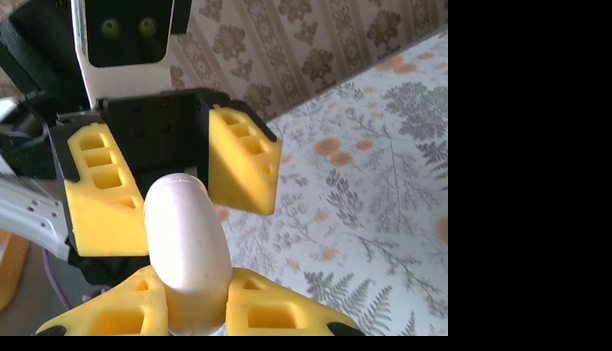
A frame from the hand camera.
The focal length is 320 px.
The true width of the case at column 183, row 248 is 0.8 inches.
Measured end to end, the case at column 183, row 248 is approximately 1.7 inches.
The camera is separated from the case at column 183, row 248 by 3.1 inches.
